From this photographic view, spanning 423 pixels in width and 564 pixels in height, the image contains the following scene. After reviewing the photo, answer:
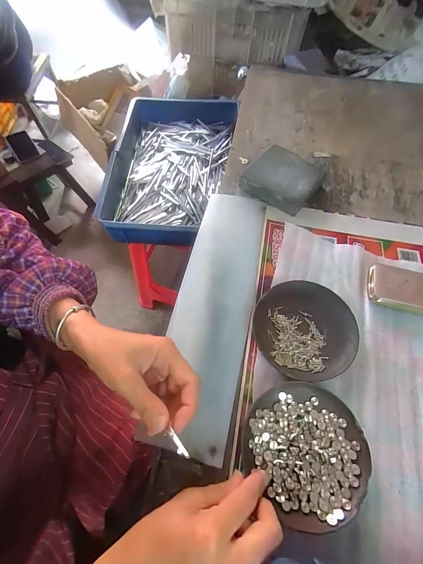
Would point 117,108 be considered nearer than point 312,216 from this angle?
No

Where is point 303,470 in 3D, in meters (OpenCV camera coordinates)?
(0.085, 0.175, 0.248)

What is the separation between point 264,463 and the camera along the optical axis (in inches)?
9.81

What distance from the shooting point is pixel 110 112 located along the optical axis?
1.057 m

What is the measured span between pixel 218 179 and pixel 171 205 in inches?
5.29

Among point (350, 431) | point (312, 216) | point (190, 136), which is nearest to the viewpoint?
point (350, 431)

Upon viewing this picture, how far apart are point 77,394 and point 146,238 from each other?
31.5cm

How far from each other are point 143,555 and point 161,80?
118.9 cm

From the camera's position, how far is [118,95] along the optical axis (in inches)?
40.48

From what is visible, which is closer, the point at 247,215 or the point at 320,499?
the point at 320,499

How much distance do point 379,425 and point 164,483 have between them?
221mm

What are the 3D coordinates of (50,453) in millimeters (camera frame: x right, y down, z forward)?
(-183, 194, 303)

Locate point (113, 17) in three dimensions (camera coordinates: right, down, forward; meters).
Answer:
(-0.537, -1.447, 1.462)

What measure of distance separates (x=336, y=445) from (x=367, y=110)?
24.40 inches

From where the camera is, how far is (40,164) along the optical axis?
982 mm

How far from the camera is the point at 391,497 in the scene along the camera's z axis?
24.5 cm

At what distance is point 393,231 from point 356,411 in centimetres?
27.1

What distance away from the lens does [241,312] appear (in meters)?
0.328

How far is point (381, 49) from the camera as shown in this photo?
89.7cm

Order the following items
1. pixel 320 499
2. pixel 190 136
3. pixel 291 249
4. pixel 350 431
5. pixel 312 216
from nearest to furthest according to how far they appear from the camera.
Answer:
pixel 320 499
pixel 350 431
pixel 291 249
pixel 312 216
pixel 190 136

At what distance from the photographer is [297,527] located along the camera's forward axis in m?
0.226

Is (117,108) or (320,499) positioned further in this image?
(117,108)

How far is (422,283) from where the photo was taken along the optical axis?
0.333m
